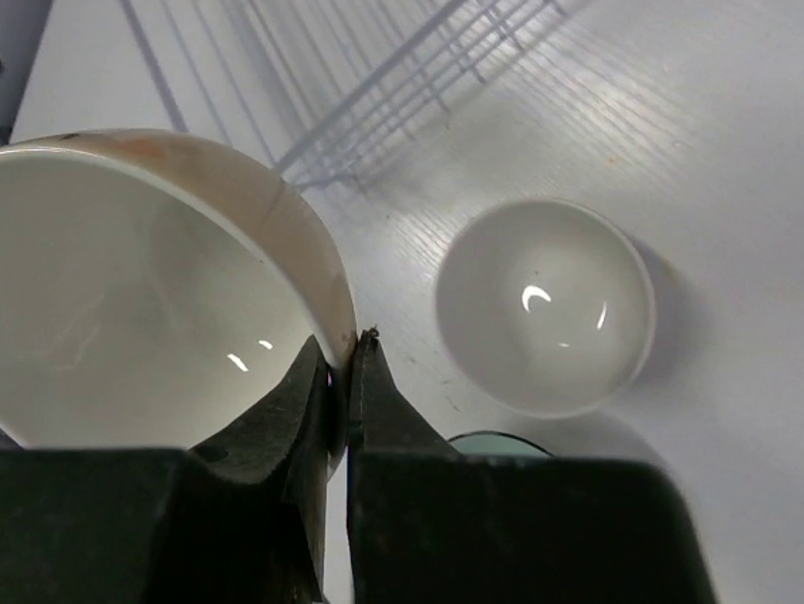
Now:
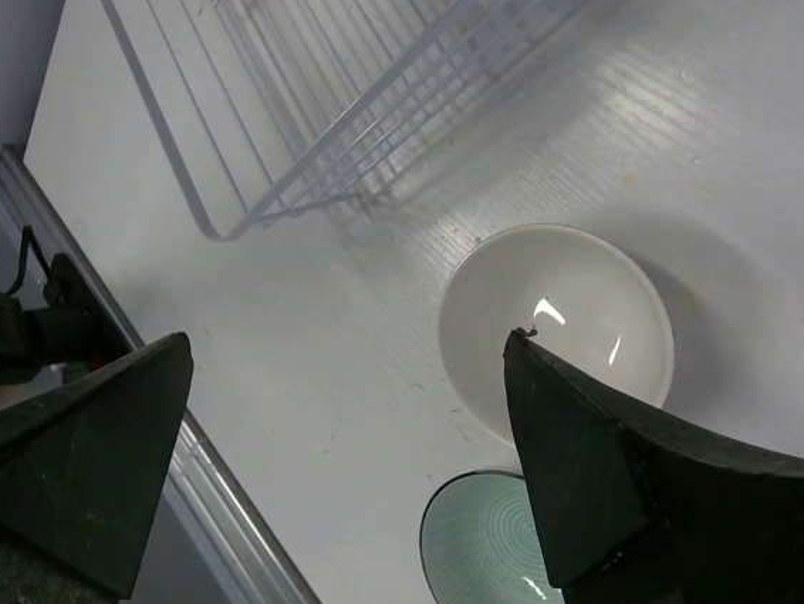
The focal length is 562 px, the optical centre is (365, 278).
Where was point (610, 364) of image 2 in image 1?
[598, 329]
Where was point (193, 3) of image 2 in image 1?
out of view
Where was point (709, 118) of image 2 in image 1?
[687, 106]
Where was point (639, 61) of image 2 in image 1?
[625, 53]
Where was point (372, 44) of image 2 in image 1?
[373, 32]
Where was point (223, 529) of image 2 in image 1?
hidden
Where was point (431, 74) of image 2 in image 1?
[430, 60]
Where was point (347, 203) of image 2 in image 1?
[344, 184]
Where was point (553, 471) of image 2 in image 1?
on the gripper
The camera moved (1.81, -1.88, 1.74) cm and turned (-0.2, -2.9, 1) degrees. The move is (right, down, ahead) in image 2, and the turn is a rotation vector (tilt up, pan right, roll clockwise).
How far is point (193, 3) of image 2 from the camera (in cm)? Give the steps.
Same point in image 1: out of view, so can't triangulate
Estimated depth ≈ 48.8 cm
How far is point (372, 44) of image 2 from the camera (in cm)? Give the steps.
Same point in image 1: (373, 32)
Lens distortion: small
Corrected for the turn = (373, 32) rotated by (0.2, 2.9, -1) degrees = (397, 29)
Shift in x = 397 − 372 = 25 px
Pixels from centre = 397 − 365 = 32 px
Depth = (focal length × move right − pixels from centre × move ahead) / shift = (562 × 1.81 − 32 × 1.74) / 25 = (1017.22 − 55.68) / 25 = 961.54 / 25 = 38.5 cm
